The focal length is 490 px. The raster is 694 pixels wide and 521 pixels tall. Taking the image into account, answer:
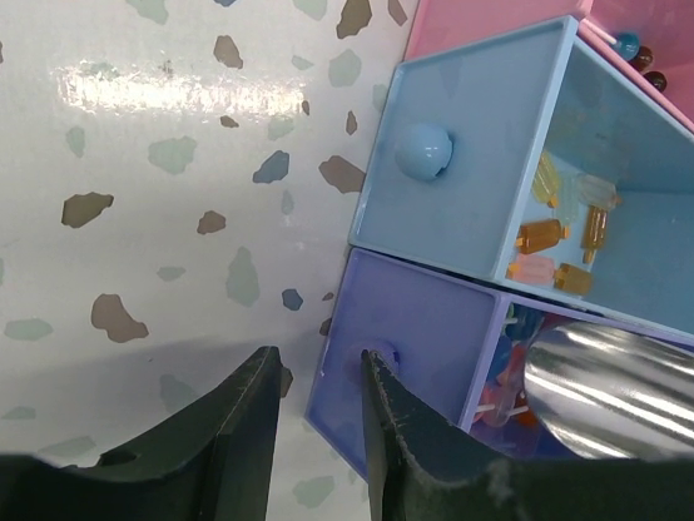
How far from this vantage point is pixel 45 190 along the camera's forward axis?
13.9 centimetres

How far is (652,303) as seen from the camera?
9.53 inches

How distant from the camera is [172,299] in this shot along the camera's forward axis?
0.531ft

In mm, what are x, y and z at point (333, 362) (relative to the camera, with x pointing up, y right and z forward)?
(-39, -5, 187)

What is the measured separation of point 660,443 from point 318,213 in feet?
0.534

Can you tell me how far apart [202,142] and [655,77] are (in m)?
0.242

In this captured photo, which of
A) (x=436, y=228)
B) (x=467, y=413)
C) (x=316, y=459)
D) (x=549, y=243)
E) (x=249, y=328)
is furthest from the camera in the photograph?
(x=549, y=243)

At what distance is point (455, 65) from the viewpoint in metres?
0.161

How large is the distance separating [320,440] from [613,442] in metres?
0.121

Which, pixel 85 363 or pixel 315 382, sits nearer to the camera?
pixel 85 363

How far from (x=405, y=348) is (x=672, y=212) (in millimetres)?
182

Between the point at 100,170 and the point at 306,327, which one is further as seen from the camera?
the point at 306,327

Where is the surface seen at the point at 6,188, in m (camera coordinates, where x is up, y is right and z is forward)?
(0.020, -0.094, 0.134)

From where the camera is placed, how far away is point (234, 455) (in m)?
0.083

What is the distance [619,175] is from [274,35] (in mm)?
181

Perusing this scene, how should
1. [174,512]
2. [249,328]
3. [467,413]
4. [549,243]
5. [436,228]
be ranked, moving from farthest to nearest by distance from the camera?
[549,243]
[249,328]
[436,228]
[467,413]
[174,512]

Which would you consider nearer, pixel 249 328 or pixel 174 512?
pixel 174 512

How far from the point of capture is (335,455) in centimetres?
20.8

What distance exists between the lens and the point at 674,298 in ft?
0.773

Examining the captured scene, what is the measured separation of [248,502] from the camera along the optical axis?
9.5cm

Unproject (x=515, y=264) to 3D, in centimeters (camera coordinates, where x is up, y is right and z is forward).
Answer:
(-0.2, 8.2, 23.9)

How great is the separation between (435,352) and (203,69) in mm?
114

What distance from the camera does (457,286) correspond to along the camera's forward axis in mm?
137
